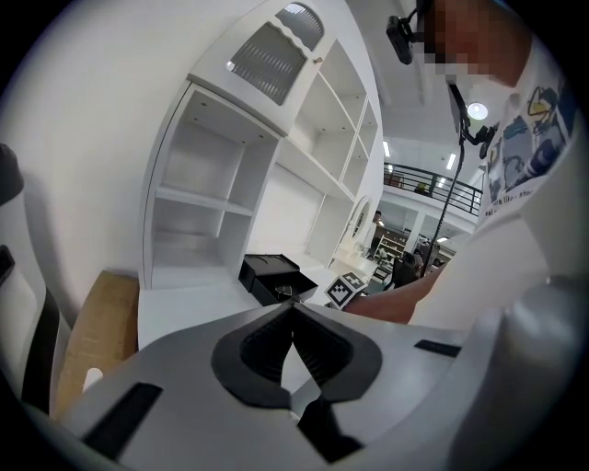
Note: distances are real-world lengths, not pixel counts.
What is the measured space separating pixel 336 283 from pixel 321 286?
1.206 ft

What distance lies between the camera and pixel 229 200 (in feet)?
1.636

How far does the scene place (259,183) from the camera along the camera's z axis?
39.5 cm

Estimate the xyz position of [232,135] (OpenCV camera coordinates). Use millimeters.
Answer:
(-209, -350, 399)

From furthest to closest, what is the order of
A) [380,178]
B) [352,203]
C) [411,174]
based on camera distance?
[411,174] > [380,178] > [352,203]

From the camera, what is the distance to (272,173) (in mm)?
658

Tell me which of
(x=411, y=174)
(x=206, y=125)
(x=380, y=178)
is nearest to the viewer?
(x=206, y=125)

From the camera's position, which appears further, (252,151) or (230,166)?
(230,166)

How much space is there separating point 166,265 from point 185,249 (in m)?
0.130

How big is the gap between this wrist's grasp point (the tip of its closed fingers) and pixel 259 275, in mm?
358

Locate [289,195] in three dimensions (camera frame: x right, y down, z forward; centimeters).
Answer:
(-1.8, -23.7, 78.8)

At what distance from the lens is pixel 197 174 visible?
427mm

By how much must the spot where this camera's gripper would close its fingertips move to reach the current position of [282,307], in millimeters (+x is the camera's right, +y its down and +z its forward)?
(-16, 0, -13)

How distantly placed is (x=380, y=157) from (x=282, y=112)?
6.658 ft

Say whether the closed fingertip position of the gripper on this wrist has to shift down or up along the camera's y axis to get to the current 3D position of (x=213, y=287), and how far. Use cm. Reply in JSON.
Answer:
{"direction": "down", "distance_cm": 10.8}

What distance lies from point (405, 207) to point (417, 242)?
1084mm

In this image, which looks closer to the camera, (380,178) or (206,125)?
(206,125)

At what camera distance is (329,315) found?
0.270 feet

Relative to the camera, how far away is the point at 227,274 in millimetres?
460

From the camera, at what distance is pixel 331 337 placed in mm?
64

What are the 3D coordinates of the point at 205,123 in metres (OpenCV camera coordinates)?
(-0.280, -0.363, 0.330)

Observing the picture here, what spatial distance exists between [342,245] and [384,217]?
3741 mm

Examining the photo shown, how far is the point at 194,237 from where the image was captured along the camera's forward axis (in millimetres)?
501

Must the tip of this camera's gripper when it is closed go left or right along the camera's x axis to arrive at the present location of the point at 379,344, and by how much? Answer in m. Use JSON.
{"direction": "right", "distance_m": 0.032}

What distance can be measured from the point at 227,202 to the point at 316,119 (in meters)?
0.654

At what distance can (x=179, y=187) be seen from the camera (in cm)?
39.9

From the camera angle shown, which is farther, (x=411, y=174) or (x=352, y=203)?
(x=411, y=174)
